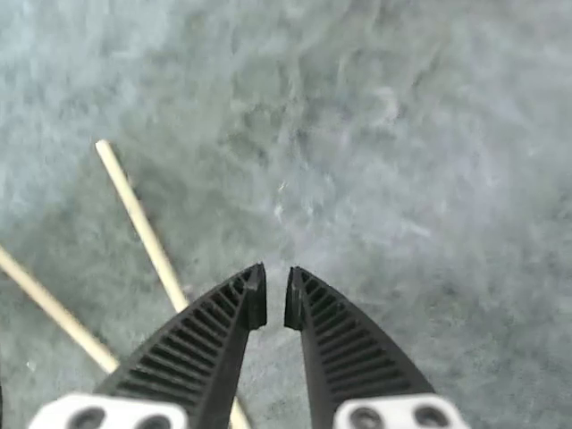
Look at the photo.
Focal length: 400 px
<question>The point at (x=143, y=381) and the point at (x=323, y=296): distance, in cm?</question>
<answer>Approximately 5cm.</answer>
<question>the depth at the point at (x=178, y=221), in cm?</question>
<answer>Depth: 19cm.</answer>
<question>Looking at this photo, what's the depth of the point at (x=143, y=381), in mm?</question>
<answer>Maybe 83mm.</answer>
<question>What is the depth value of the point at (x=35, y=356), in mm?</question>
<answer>That's 181mm.</answer>
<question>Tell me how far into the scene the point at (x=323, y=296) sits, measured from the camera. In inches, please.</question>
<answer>Roughly 5in.</answer>
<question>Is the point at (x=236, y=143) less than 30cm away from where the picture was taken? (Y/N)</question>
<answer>Y</answer>
